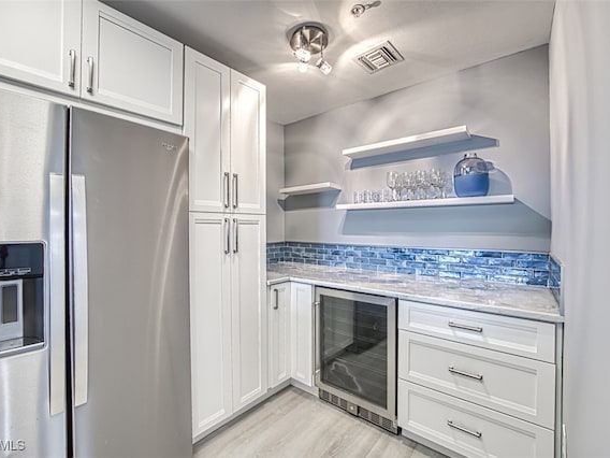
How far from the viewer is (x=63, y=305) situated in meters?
1.07

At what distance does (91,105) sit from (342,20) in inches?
53.7

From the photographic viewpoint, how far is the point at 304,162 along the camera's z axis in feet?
10.0

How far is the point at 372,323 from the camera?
191cm

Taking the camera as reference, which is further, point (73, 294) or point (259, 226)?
point (259, 226)

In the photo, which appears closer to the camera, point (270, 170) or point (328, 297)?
point (328, 297)

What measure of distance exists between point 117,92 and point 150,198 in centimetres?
53

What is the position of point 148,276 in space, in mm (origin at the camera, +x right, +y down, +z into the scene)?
(-760, 231, 1336)

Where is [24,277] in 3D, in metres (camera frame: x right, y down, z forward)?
(-1.04, 0.18, 1.00)

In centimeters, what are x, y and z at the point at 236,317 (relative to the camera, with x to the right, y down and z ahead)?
(-46, 59, 187)

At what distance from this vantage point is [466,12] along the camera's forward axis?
5.10 feet

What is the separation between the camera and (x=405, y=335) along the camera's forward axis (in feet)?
5.68

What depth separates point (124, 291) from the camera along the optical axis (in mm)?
1242

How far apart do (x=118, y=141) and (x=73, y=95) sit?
26 centimetres

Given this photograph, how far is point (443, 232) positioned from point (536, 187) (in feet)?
2.05

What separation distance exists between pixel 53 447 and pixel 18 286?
634 millimetres

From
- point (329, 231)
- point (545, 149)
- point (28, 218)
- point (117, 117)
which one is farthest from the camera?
point (329, 231)

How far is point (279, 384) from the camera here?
2238 mm

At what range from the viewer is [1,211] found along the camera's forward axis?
3.06 ft

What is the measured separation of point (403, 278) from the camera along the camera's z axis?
2222 millimetres

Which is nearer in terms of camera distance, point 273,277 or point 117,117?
point 117,117

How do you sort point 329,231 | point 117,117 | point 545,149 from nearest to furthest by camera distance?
point 117,117
point 545,149
point 329,231

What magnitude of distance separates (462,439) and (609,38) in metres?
1.80
